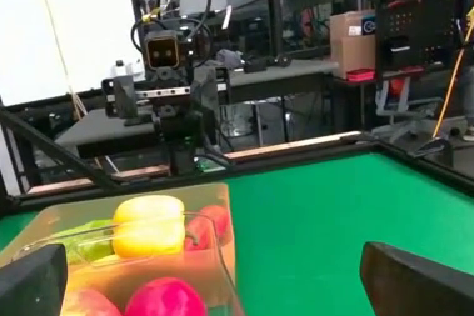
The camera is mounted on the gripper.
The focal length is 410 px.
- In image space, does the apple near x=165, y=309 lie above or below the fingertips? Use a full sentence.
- The apple near x=165, y=309 appears below the fingertips in the frame.
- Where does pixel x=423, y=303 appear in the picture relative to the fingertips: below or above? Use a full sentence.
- Pixel x=423, y=303 appears below the fingertips in the picture.
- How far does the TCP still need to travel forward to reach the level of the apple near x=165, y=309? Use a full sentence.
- Measured along the approach axis, the fingertips are short of the apple near x=165, y=309 by 0.166 m.
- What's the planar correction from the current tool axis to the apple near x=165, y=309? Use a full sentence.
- Pointing the fingers straight at the apple near x=165, y=309 calls for a shift of 0.025 m left and 0.140 m down.
